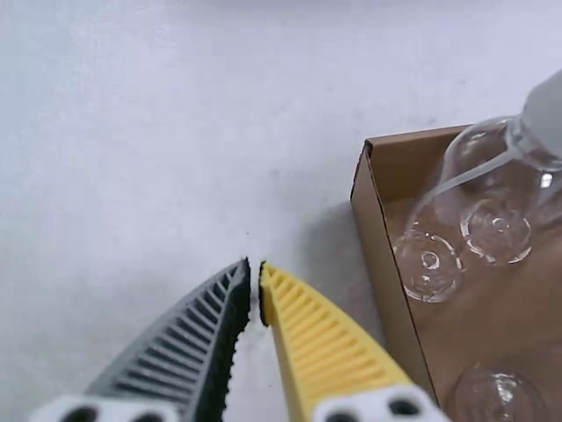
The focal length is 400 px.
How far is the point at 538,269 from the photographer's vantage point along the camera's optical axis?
0.19 m

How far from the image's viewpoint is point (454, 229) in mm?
203

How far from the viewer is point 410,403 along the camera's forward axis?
77 millimetres

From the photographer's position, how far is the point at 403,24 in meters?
0.29

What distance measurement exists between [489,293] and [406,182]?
65 mm

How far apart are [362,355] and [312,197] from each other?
0.13 metres

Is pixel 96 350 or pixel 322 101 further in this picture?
pixel 322 101

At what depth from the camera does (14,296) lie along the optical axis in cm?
19.1

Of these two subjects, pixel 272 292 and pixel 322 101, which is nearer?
pixel 272 292

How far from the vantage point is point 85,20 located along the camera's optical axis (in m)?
0.29

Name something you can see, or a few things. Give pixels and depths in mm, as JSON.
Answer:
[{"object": "table", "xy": [133, 131], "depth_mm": 240}]

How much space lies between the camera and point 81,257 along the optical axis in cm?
20.1

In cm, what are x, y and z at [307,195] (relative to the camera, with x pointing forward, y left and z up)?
(21.7, -1.4, 0.9)

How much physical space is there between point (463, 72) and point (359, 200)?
5.39 inches

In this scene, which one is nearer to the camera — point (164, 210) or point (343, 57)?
point (164, 210)

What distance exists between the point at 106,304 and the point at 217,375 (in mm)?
121

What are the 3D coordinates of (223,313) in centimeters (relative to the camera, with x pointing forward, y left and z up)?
(10.4, 1.5, -2.7)

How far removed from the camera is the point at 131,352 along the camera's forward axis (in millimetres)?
89
